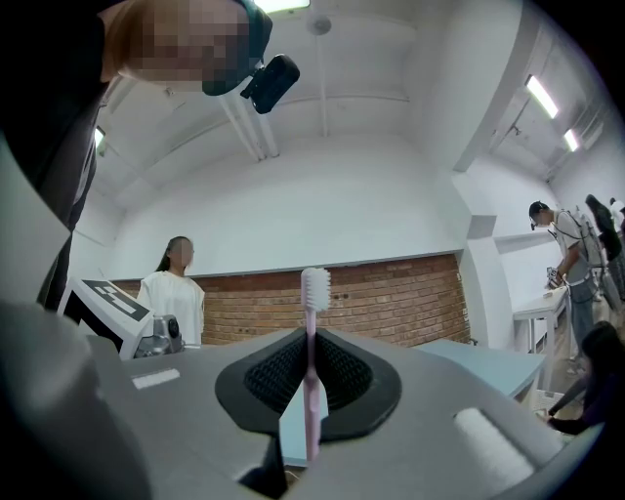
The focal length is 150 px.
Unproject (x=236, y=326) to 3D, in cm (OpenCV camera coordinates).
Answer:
(-62.8, 62.0, 105.6)

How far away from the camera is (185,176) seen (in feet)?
5.96

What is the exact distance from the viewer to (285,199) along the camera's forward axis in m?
1.28

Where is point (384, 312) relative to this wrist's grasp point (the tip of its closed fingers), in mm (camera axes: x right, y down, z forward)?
(520, 396, 859)

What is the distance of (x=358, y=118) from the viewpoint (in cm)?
143.2

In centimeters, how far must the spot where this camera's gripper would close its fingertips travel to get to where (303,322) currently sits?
102.8

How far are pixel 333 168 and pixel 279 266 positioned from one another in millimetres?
1074

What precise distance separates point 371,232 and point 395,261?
0.30 metres

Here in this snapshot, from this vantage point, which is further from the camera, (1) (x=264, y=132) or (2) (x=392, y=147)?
(2) (x=392, y=147)

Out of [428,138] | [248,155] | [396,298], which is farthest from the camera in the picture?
[248,155]

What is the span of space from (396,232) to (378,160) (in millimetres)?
865

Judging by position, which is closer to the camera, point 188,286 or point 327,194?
point 188,286

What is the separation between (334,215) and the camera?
1.15m

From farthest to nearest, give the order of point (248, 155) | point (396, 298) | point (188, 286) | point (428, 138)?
point (248, 155) > point (428, 138) > point (396, 298) > point (188, 286)

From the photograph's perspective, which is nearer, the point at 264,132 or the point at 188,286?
the point at 188,286

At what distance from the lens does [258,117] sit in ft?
3.45

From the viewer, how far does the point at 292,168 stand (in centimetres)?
142.2

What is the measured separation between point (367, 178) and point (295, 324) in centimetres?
140.3

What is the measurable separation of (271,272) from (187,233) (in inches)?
43.45

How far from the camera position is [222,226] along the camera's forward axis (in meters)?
1.28

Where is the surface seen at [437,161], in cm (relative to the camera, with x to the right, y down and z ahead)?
(126.2, -91.6, 110.7)

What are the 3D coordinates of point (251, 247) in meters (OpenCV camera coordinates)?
(-0.503, -0.029, 1.146)

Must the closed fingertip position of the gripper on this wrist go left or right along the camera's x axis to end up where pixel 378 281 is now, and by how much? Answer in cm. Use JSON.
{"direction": "right", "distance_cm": 49.8}

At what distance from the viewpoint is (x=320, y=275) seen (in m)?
0.11

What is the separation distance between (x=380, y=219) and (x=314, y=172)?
782 mm

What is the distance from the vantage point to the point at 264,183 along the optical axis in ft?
4.58

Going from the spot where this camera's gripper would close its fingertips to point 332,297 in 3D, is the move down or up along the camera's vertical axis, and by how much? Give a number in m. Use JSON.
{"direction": "down", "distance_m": 0.289}
